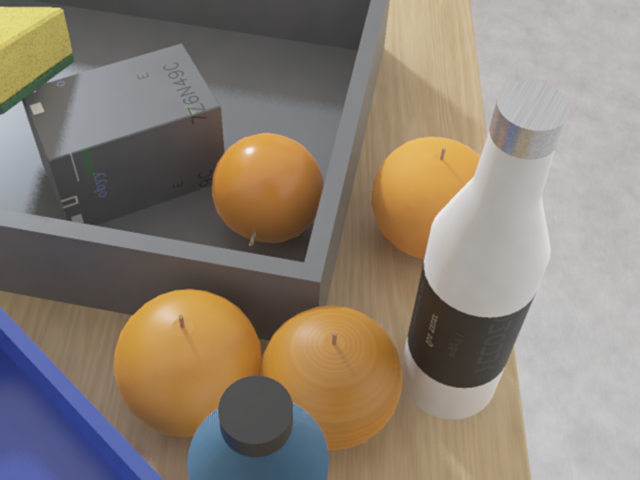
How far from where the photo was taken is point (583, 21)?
2168 mm

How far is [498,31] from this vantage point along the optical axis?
83.95 inches

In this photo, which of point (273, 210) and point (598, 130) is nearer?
point (273, 210)

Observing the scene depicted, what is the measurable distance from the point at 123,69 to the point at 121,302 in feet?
0.528

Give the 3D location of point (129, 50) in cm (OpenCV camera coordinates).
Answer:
(-15.8, -15.7, 70.8)

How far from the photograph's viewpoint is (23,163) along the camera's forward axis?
62.8cm

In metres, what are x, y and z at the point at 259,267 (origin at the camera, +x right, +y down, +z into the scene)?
(-0.035, 0.016, 0.490)

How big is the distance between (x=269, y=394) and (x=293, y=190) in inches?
8.47

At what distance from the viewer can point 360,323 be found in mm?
474

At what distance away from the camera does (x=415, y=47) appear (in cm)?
72.7

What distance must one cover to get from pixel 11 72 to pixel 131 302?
6.41 inches

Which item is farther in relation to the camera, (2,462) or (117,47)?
(117,47)

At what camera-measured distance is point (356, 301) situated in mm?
567

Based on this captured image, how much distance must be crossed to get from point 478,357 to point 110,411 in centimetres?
22.1

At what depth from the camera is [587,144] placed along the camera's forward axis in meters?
1.902

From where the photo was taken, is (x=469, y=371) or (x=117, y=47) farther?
(x=117, y=47)

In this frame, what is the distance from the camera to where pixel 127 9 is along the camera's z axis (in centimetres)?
73.1

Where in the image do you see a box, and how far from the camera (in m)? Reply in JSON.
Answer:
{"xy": [127, 135], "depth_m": 0.546}
